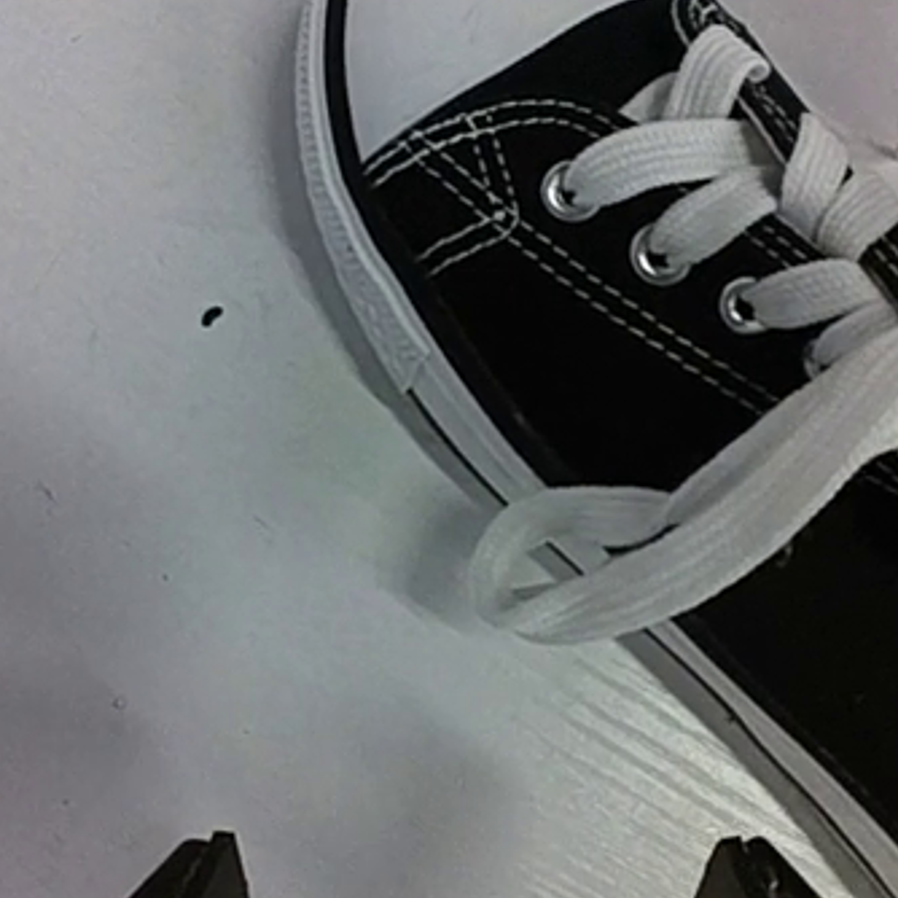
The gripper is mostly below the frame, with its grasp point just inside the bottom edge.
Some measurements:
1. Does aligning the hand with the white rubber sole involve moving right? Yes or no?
Yes.
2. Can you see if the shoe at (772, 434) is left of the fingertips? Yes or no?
No.
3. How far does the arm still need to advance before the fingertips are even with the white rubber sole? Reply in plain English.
About 1.1 inches.
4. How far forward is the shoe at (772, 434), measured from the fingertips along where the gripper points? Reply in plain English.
1.5 inches ahead.
